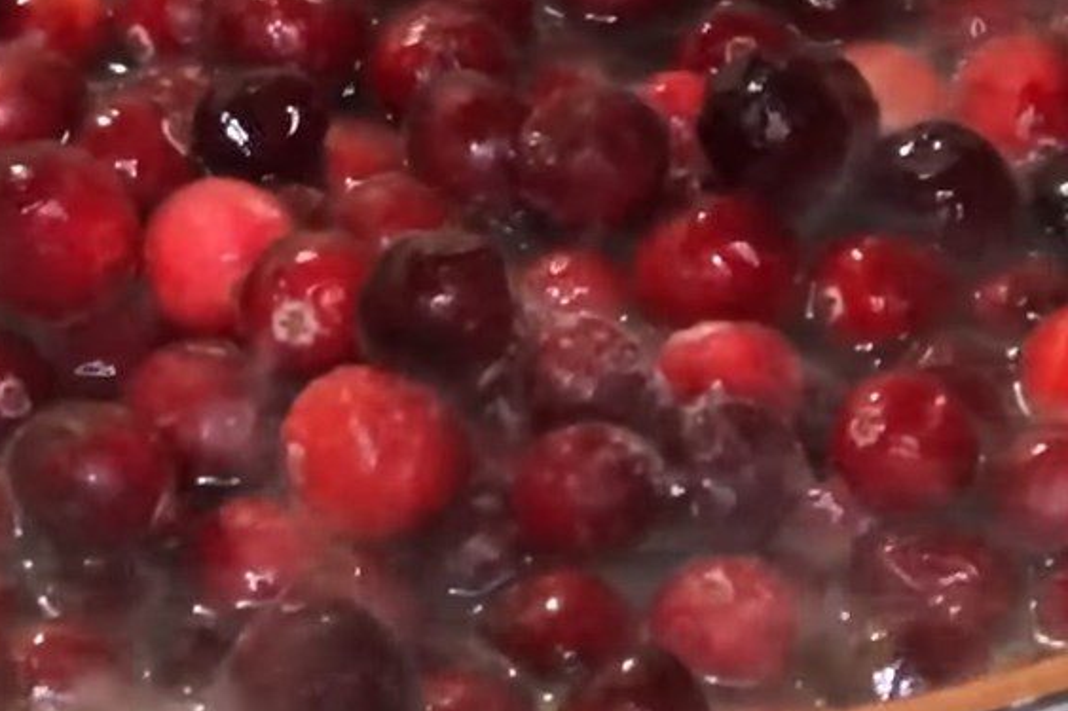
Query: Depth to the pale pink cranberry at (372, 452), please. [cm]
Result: 33.2 cm.
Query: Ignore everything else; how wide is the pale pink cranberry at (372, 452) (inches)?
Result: 0.7 in.
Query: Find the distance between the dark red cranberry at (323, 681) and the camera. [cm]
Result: 30.8 cm.
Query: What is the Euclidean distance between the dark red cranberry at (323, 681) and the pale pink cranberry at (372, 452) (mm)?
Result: 30 mm.
